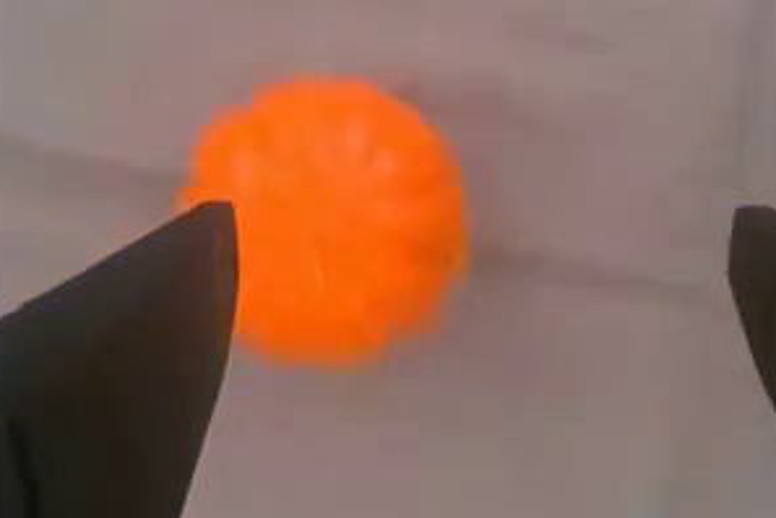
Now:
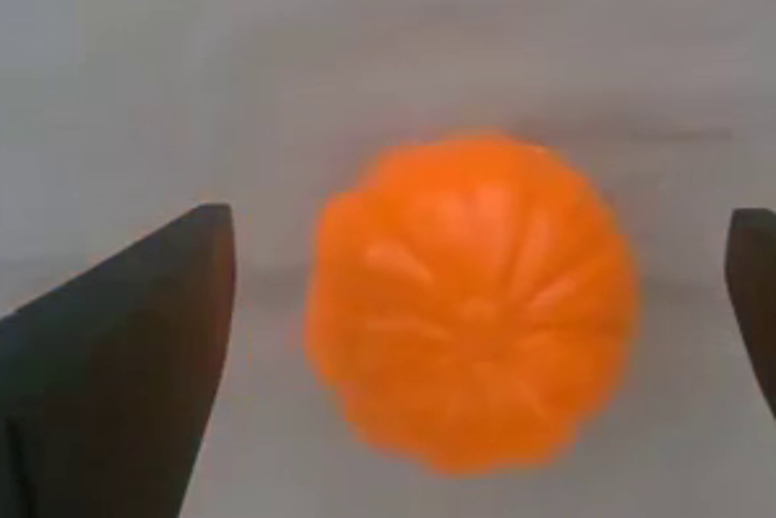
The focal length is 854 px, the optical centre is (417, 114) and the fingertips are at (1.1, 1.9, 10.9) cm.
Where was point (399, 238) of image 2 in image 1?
[265, 154]
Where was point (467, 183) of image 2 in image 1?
[334, 121]
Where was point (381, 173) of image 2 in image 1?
[264, 101]
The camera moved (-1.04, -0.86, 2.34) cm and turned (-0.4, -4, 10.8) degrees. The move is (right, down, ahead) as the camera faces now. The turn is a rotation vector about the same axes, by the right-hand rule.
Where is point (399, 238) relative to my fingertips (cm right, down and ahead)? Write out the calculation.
Match in image 1: (265, 154)
Lens distortion: small
Without the rotation = (265, 154) rotated by (0.4, 4, -10.8) degrees = (335, 170)
Disparity in y = 170 - 238 = -68 px
Pixels from centre = 170 - 114 = 56 px
Depth = (focal length · move down - pixels from centre · move ahead) / disparity = (854 · (-0.86) - 56 · 2.34) / (-68) = (-734.44 - 131.04) / (-68) = -865.48 / (-68) = 12.7 cm
Right of the camera = (x - centre x) · depth / focal length = (399 - 417) · 12.7 / 854 = -0.3 cm
Down from the camera = (y - centre y) · depth / focal length = (238 - 114) · 12.7 / 854 = 1.8 cm
Offset = (right, down, depth) - fingertips = (-0.3, 1.8, 12.7) - (1.1, 1.9, 10.9) = (-1.4, -0.1, 1.8) cm
Between the fingers? no
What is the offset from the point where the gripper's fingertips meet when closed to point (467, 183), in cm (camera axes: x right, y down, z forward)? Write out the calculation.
Match in image 1: (334, 121)
Lens distortion: small
Without the rotation = (334, 121) rotated by (0.4, 4, -10.8) degrees = (396, 125)
Disparity in x = 396 - 467 = -71 px
Pixels from centre = 396 - 417 = -21 px
Depth = (focal length · move right - pixels from centre · move ahead) / disparity = (854 · (-1.04) - (-21) · 2.34) / (-71) = (-888.16 - (-49.14)) / (-71) = -839.02 / (-71) = 11.8 cm
Right of the camera = (x - centre x) · depth / focal length = (467 - 417) · 11.8 / 854 = 0.7 cm
Down from the camera = (y - centre y) · depth / focal length = (183 - 114) · 11.8 / 854 = 1.0 cm
Offset = (right, down, depth) - fingertips = (0.7, 1.0, 11.8) - (1.1, 1.9, 10.9) = (-0.4, -0.9, 0.9) cm
Between the fingers? maybe
